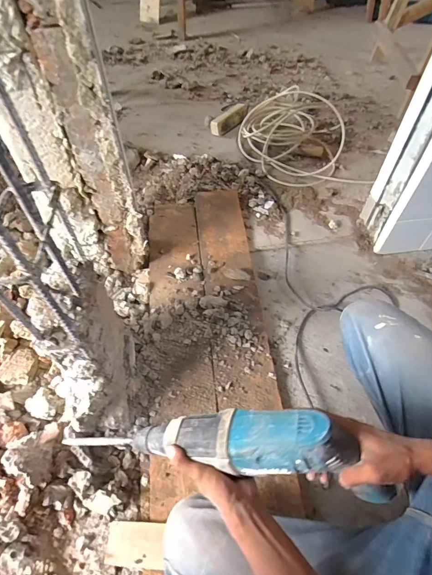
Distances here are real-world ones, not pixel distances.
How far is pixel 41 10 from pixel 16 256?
385 mm

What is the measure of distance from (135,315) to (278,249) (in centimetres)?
48.4

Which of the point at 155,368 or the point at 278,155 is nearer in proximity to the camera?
the point at 155,368

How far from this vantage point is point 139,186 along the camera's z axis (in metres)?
1.22

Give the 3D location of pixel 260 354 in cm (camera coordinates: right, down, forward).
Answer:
(11.1, 16.8, 85.4)

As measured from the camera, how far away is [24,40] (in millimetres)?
525

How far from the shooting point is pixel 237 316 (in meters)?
0.91

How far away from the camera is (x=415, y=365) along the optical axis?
533 millimetres

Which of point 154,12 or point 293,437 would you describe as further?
point 154,12

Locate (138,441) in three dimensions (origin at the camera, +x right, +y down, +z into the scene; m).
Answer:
(-0.128, 0.255, 0.562)

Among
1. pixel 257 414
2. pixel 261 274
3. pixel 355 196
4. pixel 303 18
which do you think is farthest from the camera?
pixel 303 18

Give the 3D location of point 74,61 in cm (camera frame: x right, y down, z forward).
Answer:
(-23.1, -36.8, 55.4)

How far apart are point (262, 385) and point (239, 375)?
0.06 meters

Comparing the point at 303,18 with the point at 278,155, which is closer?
the point at 278,155

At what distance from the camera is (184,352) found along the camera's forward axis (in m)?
0.85

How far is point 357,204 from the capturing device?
1.16 meters

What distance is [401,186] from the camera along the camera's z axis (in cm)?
91.5

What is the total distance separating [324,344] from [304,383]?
12.1 centimetres

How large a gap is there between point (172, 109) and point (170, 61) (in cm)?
46.1

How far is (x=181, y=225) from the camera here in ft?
3.57

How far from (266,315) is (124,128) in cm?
106.8

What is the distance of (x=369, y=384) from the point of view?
58.4 centimetres

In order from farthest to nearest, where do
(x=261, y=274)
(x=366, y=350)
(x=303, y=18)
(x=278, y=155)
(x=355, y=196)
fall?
(x=303, y=18) → (x=278, y=155) → (x=355, y=196) → (x=261, y=274) → (x=366, y=350)
